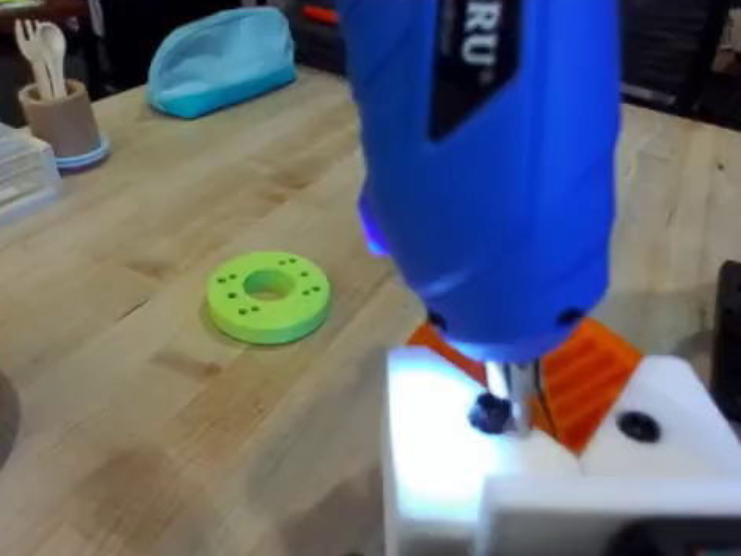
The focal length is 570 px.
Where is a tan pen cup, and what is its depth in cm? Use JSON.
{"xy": [60, 118], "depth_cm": 52.5}
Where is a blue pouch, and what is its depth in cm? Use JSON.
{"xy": [223, 62], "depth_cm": 69.1}
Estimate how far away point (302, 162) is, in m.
0.61
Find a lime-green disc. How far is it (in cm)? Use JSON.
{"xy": [267, 294], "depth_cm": 43.2}
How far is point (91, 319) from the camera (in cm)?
39.9
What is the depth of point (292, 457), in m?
0.33
